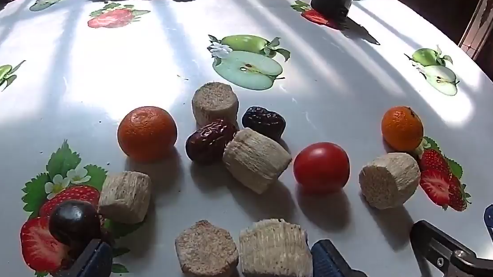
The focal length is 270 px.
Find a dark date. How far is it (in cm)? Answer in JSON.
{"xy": [263, 123], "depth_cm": 15.6}
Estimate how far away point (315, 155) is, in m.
0.134
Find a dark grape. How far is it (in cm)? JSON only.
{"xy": [74, 223], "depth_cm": 11.1}
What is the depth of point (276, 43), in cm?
24.0
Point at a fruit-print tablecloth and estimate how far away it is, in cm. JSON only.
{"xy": [141, 52], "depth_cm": 21.8}
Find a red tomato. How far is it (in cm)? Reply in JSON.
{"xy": [321, 167], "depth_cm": 13.1}
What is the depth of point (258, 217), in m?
0.137
